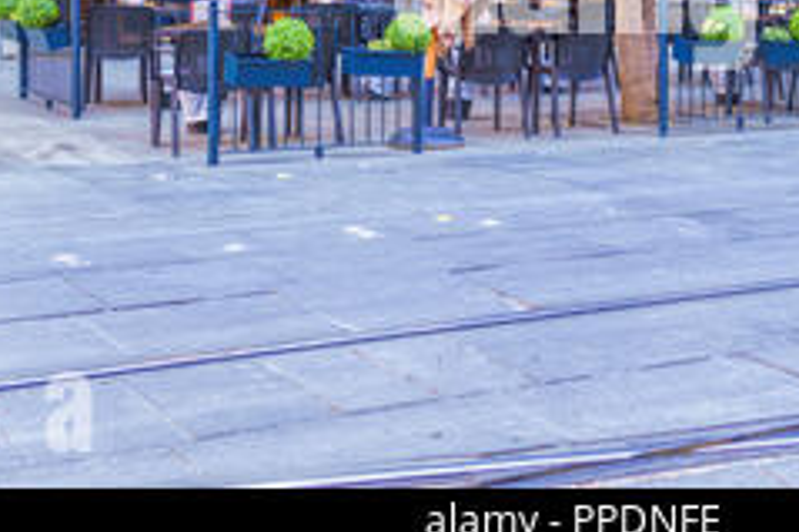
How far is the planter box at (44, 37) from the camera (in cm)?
1382.8
